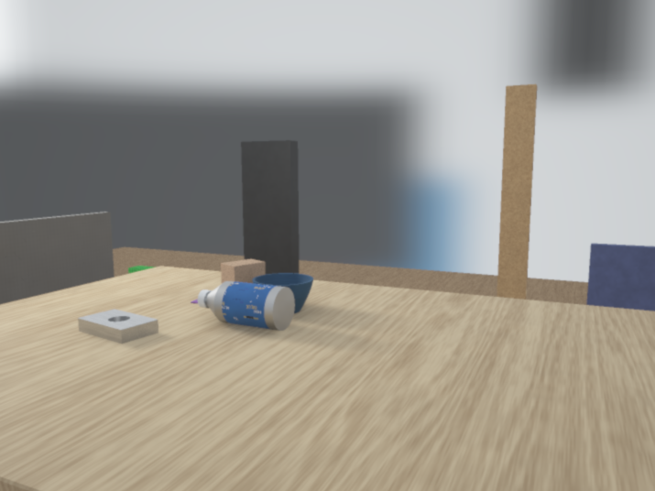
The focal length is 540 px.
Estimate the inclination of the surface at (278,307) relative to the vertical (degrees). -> 0
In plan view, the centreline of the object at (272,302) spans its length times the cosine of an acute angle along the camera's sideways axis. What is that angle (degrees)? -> 26
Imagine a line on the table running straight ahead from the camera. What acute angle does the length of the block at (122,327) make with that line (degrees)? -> 55
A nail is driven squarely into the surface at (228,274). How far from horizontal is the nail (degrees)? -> 0
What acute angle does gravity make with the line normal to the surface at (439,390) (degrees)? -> 0
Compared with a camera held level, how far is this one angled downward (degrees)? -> 8
